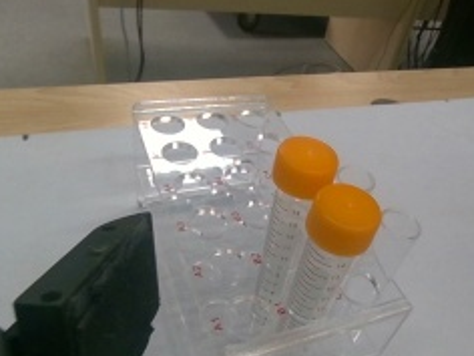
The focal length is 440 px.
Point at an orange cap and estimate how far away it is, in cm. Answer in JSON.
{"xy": [342, 222], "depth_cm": 12.4}
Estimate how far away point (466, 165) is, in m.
0.384
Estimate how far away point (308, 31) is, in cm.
234.5
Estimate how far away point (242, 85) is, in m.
0.455
